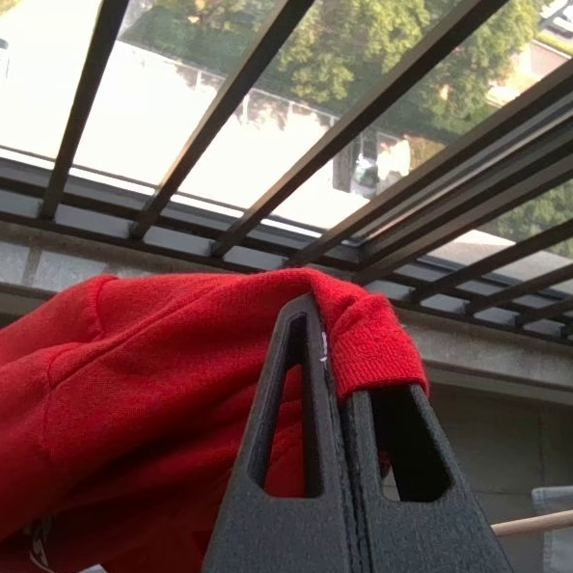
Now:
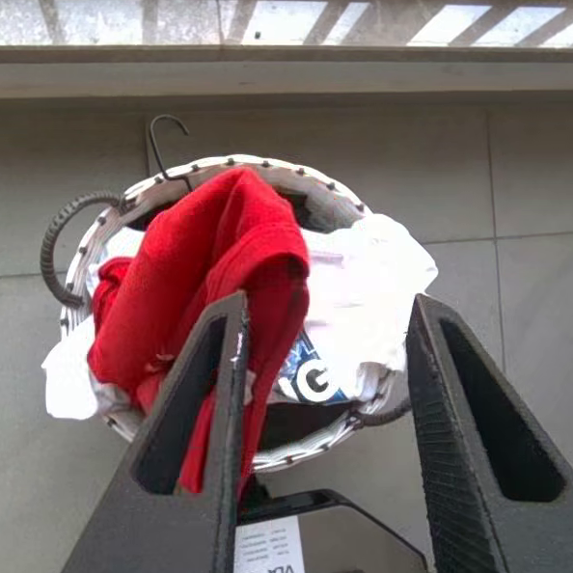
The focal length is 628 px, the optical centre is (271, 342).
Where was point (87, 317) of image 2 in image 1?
hidden
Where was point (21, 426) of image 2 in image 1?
out of view
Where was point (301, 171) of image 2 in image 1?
hidden
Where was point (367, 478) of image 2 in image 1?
out of view
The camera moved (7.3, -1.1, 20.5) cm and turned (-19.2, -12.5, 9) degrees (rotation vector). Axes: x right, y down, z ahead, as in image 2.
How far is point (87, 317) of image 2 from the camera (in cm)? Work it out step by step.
Same point in image 1: hidden, so can't triangulate
Estimated depth ≈ 70.8 cm
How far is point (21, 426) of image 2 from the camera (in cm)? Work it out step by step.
Same point in image 1: out of view, so can't triangulate
Estimated depth ≈ 100.9 cm
